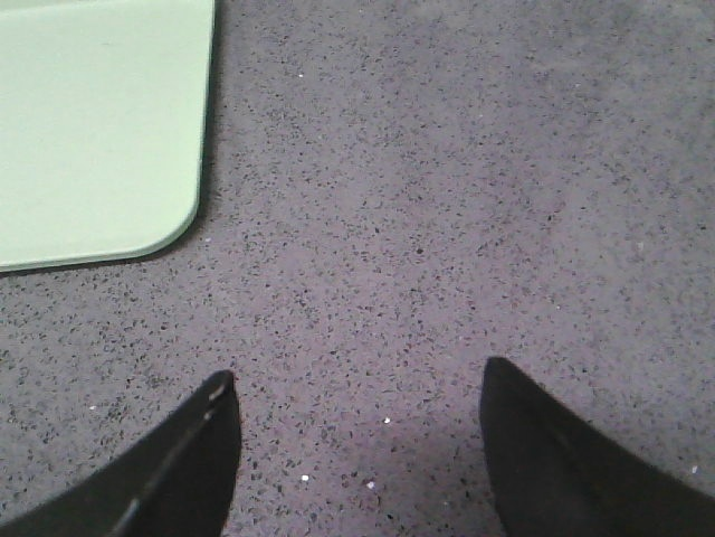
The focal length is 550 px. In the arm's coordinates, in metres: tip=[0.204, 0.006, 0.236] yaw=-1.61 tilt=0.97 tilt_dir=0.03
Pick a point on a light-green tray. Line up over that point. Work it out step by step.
Light-green tray: pixel (103, 77)
Spot straight below the gripper: (404, 520)
Offset right in the picture ≈ -0.192 m
Offset up in the picture ≈ 0.287 m
Picture right, in the arm's axes = (cos(yaw), sin(yaw)) = (cos(-1.61), sin(-1.61)) = (-0.039, -0.999)
Picture up, in the arm's axes = (-sin(yaw), cos(yaw)) = (0.999, -0.039)
Move = offset right · picture right + offset up · picture up = -0.192 · (-0.039, -0.999) + 0.287 · (0.999, -0.039) = (0.294, 0.181) m
Goal = tip + move = (0.204, 0.006) + (0.294, 0.181) = (0.498, 0.187) m
Distance to move = √(0.294² + 0.181²) = 0.345 m
Lined up before moving (within 0.02 m)? 0.345 ≥ 0.02, so no
